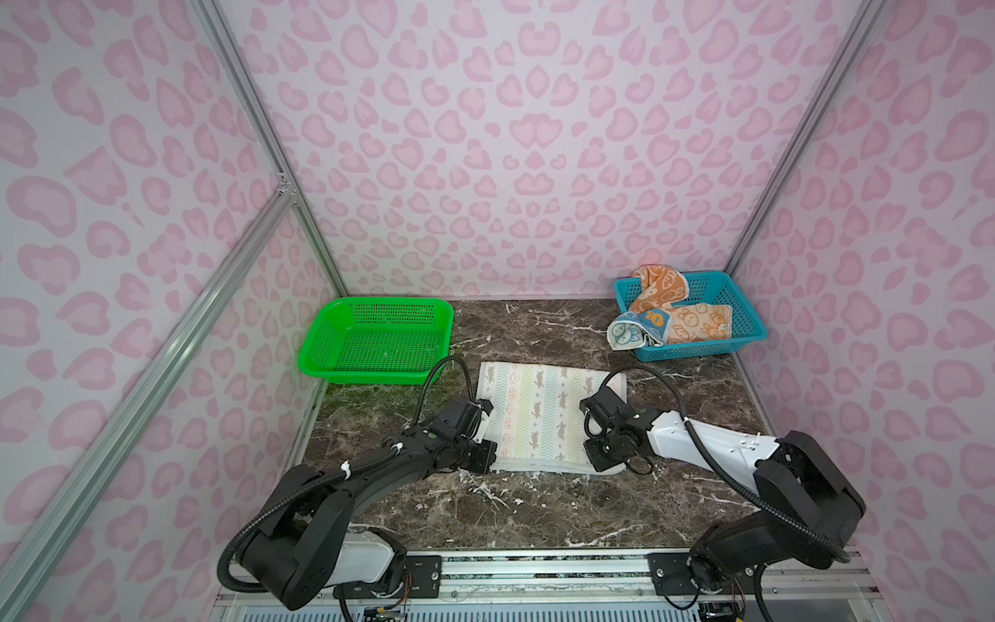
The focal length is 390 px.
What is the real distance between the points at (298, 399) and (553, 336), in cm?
71.3
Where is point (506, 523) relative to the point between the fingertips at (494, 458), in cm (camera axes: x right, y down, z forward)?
2.8, 11.7, -5.7
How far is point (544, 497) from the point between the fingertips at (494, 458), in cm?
13.6
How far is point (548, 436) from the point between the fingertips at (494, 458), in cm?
14.2
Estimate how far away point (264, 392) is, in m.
0.889
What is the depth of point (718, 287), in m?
1.161
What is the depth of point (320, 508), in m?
0.433
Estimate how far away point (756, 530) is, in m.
0.522
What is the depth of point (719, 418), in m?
0.963
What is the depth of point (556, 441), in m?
0.923
